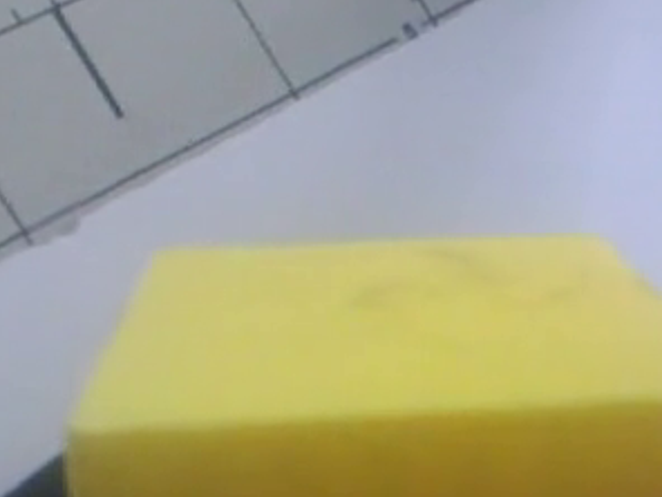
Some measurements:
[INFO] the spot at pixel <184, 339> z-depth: 112 mm.
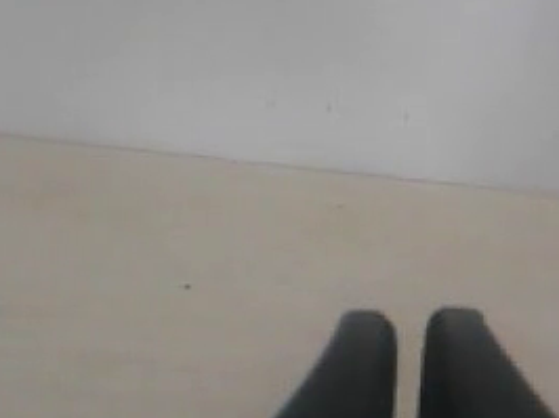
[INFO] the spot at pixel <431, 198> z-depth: 706 mm.
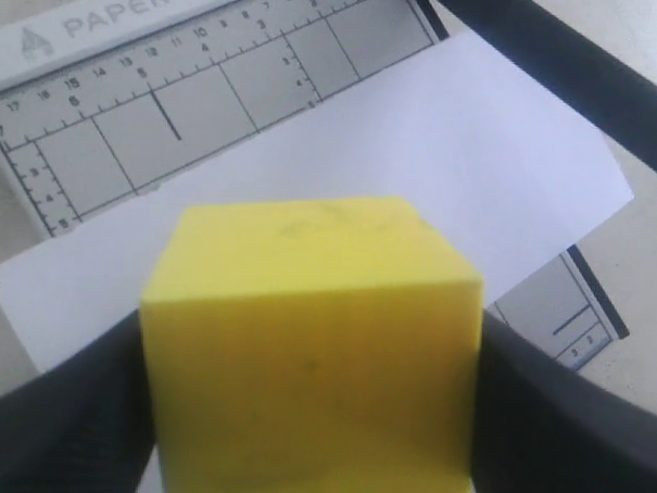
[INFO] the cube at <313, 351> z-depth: 97 mm.
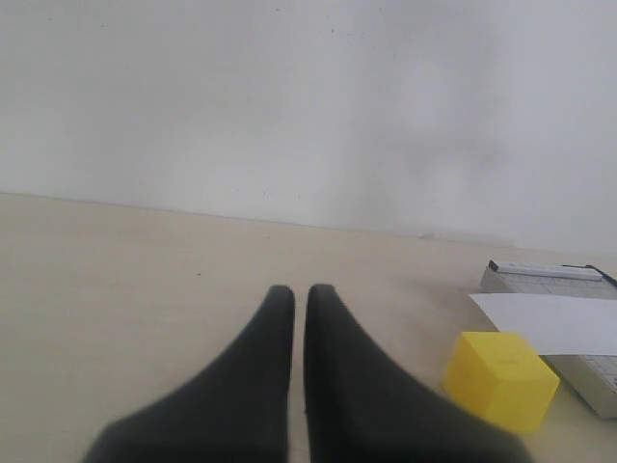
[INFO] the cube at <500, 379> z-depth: 379 mm.
